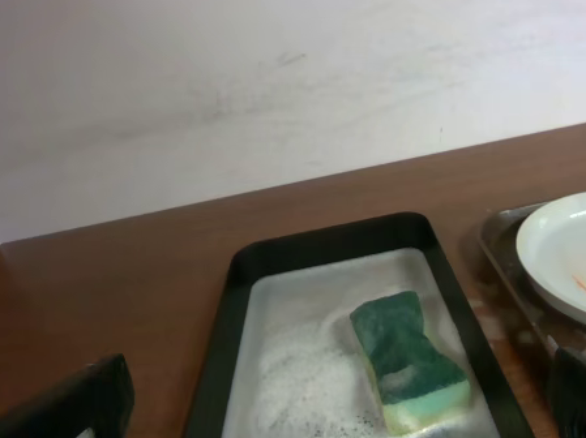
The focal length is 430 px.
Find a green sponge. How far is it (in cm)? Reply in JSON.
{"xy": [418, 381], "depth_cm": 24.9}
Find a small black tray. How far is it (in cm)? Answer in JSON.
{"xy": [396, 231], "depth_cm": 40.9}
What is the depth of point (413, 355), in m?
0.267
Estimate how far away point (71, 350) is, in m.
0.395
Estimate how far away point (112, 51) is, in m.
0.526
